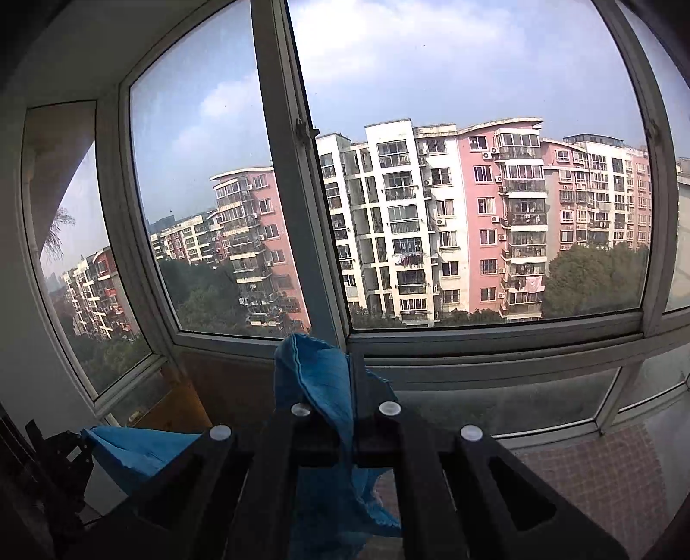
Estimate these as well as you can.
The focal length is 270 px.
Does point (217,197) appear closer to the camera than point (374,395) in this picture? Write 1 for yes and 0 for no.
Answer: 0
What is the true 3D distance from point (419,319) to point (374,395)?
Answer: That's roughly 534 millimetres.
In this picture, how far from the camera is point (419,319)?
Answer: Its depth is about 600 millimetres.
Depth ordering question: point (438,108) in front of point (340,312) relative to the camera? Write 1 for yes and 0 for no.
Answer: 1
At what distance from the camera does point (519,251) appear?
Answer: Roughly 470 millimetres.
